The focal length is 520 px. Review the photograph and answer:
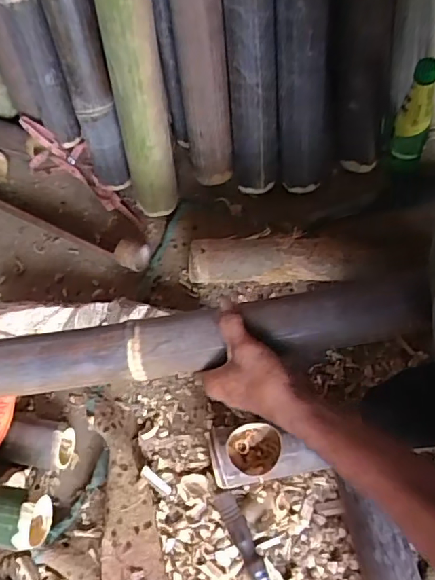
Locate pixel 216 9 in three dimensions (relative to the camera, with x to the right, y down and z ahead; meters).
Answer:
(-0.002, -0.373, 0.693)

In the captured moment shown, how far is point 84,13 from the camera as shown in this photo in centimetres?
73.8

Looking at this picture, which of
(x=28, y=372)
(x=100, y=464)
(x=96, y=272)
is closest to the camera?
(x=28, y=372)

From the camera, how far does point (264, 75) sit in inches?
28.78

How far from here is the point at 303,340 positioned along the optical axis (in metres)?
0.540

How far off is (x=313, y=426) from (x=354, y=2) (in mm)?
554

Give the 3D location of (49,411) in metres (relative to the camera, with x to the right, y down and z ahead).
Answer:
(-0.239, 0.174, 0.742)

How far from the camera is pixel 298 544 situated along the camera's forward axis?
24.99 inches

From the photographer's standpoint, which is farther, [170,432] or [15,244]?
[15,244]

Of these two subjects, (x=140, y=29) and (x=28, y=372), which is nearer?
(x=28, y=372)

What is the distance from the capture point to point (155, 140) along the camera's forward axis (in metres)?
0.760

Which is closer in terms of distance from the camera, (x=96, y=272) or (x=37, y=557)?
(x=37, y=557)

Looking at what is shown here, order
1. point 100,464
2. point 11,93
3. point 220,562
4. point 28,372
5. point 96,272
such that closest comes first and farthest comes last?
point 28,372 → point 220,562 → point 100,464 → point 96,272 → point 11,93

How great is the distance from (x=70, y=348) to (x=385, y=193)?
1.799 feet

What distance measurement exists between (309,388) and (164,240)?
42.8 cm

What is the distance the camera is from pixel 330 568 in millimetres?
622

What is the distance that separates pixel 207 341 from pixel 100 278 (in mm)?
361

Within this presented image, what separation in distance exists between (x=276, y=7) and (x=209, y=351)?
467 millimetres

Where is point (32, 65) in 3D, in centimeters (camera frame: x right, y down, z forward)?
(-29.3, -35.4, 82.5)

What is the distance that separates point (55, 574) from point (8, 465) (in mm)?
154

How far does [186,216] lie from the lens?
33.93 inches

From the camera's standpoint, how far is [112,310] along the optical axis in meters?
0.766

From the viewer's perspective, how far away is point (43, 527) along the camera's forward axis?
63.0 centimetres
